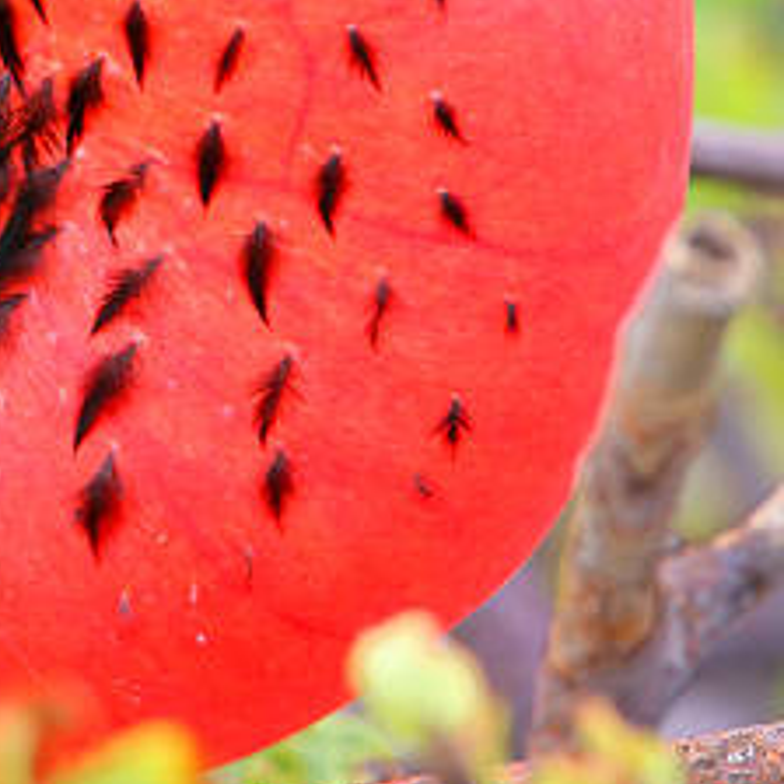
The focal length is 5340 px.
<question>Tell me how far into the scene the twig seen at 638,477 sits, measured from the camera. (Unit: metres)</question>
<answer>Somewhere near 0.953 m.</answer>
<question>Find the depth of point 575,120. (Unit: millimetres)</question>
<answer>It's about 868 mm away.</answer>
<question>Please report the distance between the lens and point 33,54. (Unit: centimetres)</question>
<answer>I'd estimate 89.9 cm.</answer>
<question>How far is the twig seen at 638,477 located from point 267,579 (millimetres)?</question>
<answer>Just about 99 mm.</answer>
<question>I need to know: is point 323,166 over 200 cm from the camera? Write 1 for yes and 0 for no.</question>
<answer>0</answer>
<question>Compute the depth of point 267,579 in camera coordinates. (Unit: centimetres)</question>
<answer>88.2 cm from the camera.</answer>
